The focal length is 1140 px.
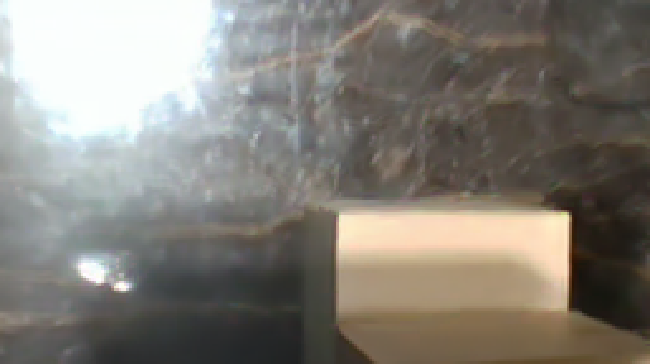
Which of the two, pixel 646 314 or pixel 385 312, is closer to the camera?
pixel 385 312

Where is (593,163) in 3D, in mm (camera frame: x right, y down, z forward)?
(69, -5, 295)

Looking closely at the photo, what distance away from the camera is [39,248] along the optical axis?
27.1cm

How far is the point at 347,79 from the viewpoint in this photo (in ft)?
0.928

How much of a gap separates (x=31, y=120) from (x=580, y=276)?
0.469 ft

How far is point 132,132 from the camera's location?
0.899ft

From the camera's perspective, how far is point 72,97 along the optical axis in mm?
271

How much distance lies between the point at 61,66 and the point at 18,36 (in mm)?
12

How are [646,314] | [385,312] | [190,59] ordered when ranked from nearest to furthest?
1. [385,312]
2. [190,59]
3. [646,314]

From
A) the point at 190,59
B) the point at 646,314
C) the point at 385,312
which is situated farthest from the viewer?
the point at 646,314

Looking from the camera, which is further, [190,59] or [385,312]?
[190,59]

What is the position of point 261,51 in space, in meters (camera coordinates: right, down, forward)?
(-0.015, -0.032, 0.279)

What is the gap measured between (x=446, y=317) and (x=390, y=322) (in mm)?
12

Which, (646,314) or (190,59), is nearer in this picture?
(190,59)

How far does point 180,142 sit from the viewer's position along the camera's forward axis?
0.906 feet

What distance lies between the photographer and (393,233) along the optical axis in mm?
230

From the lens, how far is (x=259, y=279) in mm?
280

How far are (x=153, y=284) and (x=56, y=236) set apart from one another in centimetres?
2.6

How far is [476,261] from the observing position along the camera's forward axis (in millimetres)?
232

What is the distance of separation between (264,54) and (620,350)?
0.126m

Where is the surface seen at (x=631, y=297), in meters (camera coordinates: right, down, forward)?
(0.079, 0.030, 0.298)

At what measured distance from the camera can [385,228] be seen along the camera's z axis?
23.0 cm

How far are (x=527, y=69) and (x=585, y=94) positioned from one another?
1.7 cm
